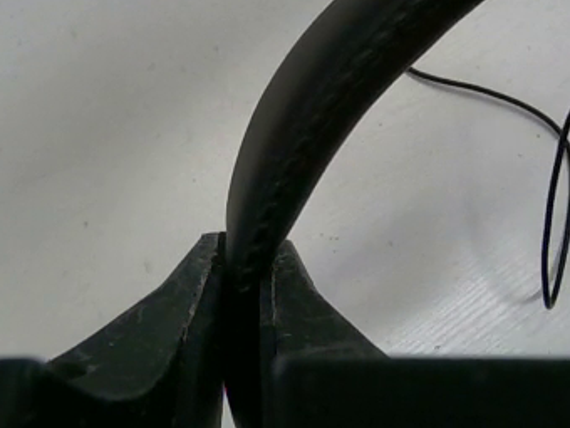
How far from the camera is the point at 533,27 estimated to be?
407 millimetres

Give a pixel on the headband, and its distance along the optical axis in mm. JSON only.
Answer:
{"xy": [336, 73], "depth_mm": 104}

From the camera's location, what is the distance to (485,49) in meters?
0.41

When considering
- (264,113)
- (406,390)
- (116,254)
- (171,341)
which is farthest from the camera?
(116,254)

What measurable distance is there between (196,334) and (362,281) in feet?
1.02

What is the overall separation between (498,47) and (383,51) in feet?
1.10

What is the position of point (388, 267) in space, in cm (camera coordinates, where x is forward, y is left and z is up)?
(39.5, -6.1, -3.1)

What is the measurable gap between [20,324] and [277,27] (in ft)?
0.77

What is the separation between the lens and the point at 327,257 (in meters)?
0.39

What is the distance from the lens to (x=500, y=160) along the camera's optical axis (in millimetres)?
401

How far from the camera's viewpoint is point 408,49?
104 millimetres

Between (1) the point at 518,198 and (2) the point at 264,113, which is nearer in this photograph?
(2) the point at 264,113

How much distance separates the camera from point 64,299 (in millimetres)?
388

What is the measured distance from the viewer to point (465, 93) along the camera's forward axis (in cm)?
40.3

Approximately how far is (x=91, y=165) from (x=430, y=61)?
0.22 meters

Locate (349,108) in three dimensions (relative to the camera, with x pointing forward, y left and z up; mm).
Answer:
(106, -10, 17)

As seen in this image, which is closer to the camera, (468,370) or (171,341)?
(468,370)

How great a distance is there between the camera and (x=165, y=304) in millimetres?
101
